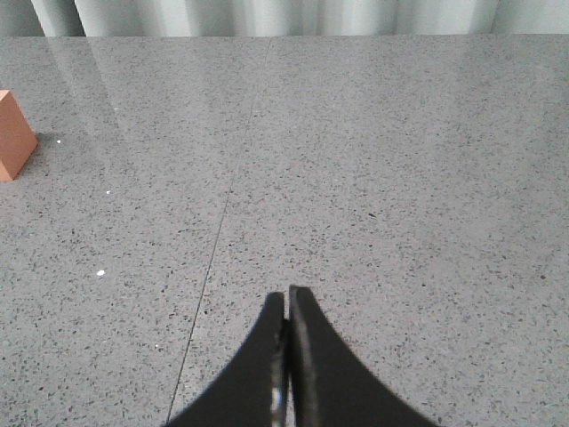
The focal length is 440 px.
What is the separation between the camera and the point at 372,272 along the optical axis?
0.316m

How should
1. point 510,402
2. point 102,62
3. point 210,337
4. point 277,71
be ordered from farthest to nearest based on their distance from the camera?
point 102,62, point 277,71, point 210,337, point 510,402

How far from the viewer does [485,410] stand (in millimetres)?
244

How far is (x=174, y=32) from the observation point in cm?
65.0

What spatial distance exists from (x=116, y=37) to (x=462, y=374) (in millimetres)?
619

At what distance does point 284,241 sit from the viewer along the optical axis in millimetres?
341

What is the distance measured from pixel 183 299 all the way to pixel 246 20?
472 mm

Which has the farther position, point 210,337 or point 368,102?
point 368,102

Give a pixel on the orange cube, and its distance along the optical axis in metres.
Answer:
(15, 134), 0.417 metres

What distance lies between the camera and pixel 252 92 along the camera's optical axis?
1.690 feet

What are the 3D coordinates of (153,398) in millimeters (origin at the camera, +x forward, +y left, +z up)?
(256, 74, -114)

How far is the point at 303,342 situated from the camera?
86 mm

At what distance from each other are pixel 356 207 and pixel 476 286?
0.358 ft

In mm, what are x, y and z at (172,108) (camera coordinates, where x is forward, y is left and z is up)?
(493, 123, 106)

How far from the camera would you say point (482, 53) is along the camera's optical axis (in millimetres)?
561

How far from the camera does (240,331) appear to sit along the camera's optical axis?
0.938 feet

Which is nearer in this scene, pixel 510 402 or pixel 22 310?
pixel 510 402
